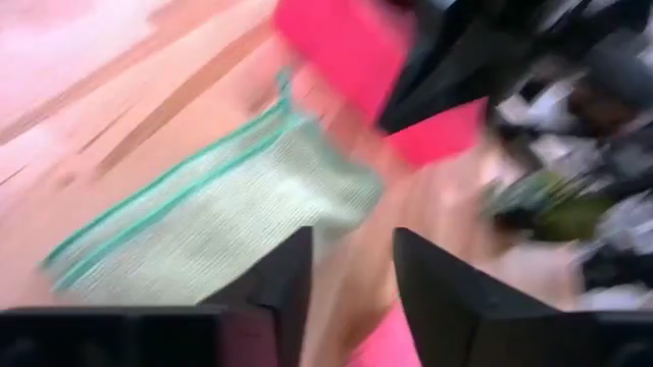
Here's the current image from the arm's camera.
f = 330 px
what depth is point <453, 19> at
Answer in cm. Just the number.

18.1

If you stretched a string from point <71, 153> straight to point <173, 301>, how long would it be (cm)? Just the number.

10.5

Depth to point <254, 225>, please. Answer in cm. Just the number.

24.1

Distance between point <103, 127> and point <254, 225> please
Answer in cm. Just the number.

11.5

i need the depth for point <71, 153>
Answer in cm. Just the number.

19.1

is point <172, 247> closer than 50 centimeters to the camera

yes

how far away is point <173, 301> from the camera in this shot
Answer in cm. Just the number.

19.3

